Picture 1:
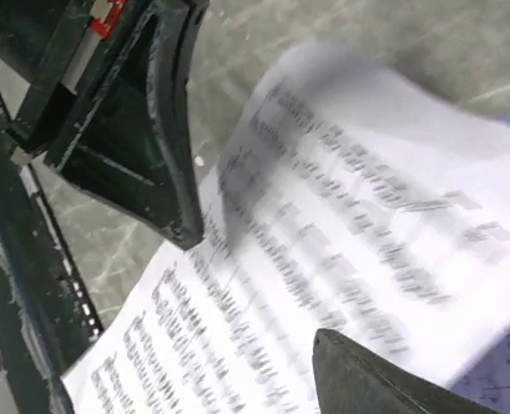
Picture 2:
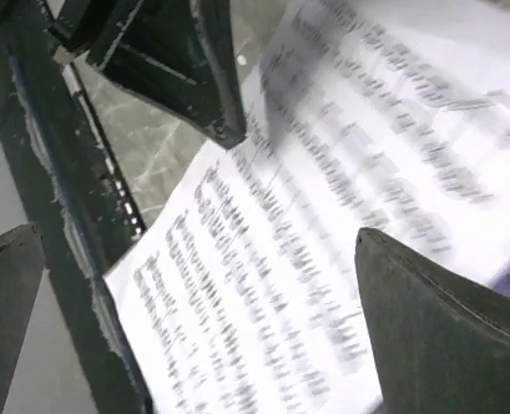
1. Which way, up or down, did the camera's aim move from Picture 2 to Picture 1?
Up.
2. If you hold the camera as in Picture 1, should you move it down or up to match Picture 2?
Down.
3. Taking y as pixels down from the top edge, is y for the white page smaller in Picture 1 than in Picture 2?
No.
